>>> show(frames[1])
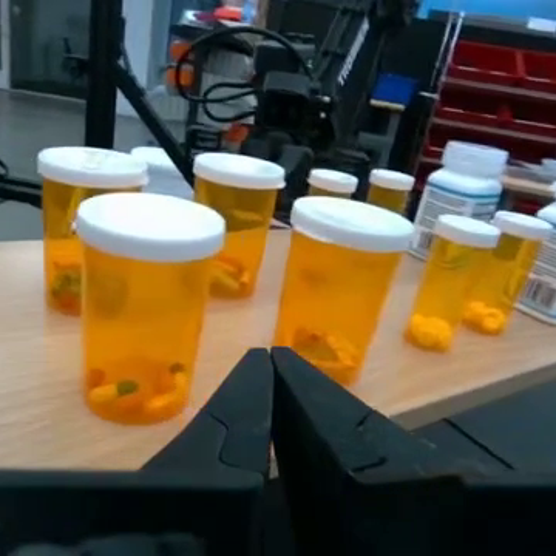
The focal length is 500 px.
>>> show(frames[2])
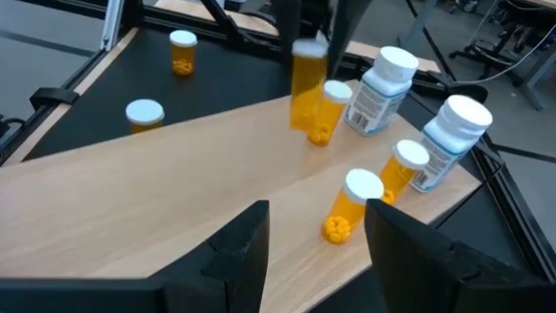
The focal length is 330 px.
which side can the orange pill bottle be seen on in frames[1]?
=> Left
